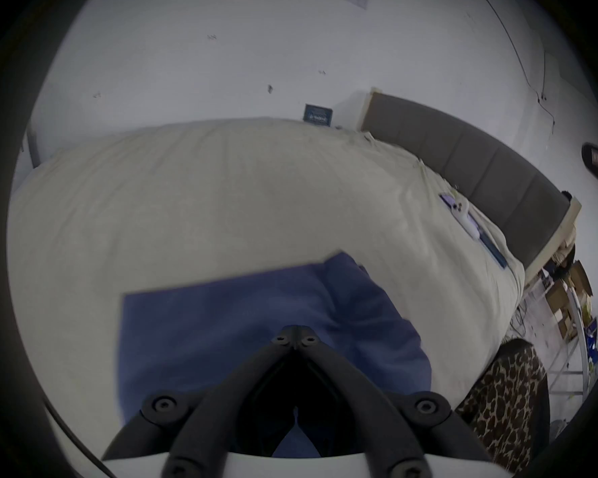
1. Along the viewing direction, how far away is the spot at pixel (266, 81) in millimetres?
Around 770 millimeters
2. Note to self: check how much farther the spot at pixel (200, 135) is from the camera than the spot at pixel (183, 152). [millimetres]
Around 95 millimeters
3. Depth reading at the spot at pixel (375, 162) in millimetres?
Around 553 millimeters
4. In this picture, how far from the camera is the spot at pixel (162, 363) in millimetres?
Around 98 millimeters
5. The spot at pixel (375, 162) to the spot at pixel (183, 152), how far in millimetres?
Around 540 millimeters
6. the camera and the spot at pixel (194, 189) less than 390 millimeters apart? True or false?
True
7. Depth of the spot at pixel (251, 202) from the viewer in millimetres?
Around 258 millimeters
